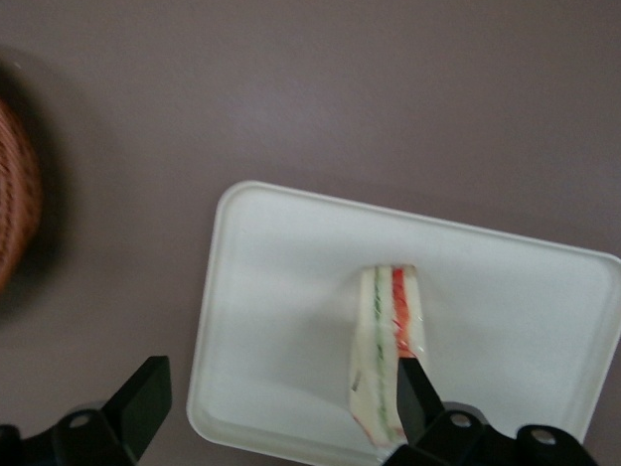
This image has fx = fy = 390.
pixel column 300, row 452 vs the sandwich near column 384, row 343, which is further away Pixel column 300, row 452 is more distant.
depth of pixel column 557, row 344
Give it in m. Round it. About 0.35 m.
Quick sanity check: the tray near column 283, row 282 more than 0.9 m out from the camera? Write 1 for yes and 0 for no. 0
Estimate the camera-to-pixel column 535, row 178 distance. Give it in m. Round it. Close to 0.33 m.
